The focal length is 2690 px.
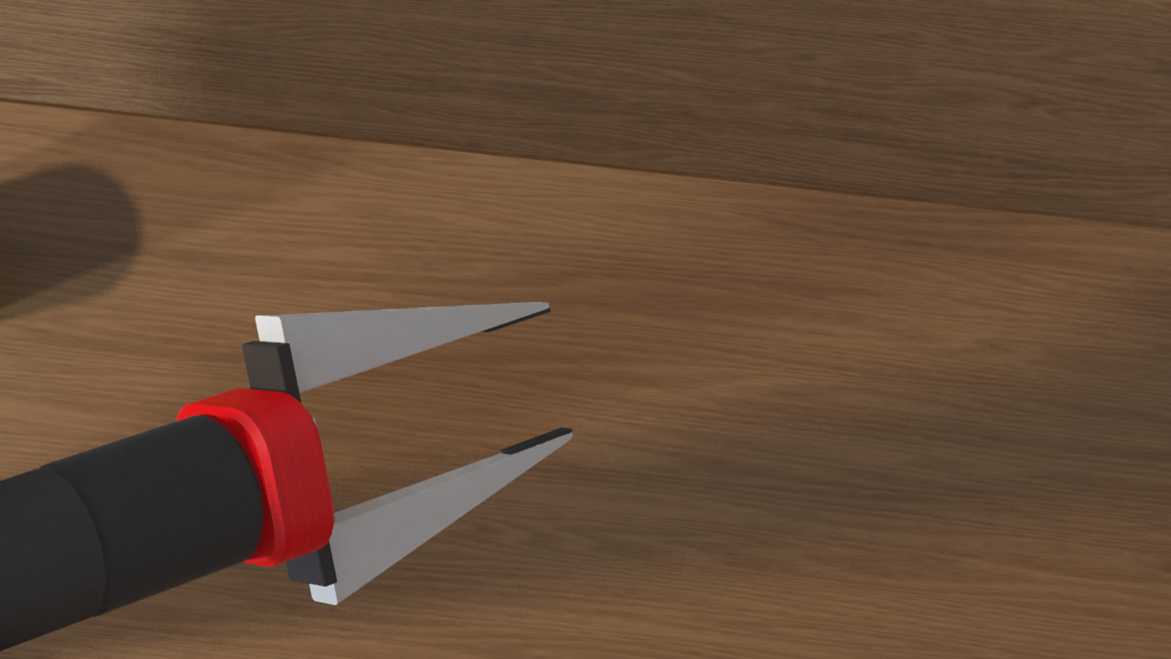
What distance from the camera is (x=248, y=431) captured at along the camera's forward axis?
2.973 ft

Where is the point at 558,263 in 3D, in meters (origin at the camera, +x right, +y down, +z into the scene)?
(-0.014, -0.034, 1.379)

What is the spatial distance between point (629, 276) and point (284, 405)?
48.2 cm

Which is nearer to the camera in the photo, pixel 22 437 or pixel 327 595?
pixel 327 595

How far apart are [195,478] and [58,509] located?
50mm

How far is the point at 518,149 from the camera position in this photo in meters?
2.10

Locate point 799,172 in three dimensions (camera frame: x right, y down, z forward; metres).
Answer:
(0.167, -0.123, 2.097)

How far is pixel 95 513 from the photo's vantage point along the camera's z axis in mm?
870

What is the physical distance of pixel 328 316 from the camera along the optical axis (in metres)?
0.94

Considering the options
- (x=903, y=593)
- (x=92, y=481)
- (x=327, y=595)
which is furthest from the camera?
(x=903, y=593)

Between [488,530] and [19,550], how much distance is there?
21.32 inches

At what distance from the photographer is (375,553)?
962 mm

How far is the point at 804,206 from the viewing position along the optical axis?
4.528ft

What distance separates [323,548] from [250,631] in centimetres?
44.7

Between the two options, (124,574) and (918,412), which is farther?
(918,412)

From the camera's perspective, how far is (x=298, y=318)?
937 mm

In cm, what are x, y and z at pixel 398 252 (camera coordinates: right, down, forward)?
(-9.6, -4.0, 137.9)

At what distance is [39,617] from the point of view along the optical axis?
0.86 metres

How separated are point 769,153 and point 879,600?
772 millimetres

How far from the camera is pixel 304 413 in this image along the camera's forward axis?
3.009 feet

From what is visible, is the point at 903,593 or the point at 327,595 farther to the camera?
the point at 903,593

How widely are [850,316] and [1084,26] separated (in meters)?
0.80

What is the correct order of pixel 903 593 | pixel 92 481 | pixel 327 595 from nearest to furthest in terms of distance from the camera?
pixel 92 481 → pixel 327 595 → pixel 903 593
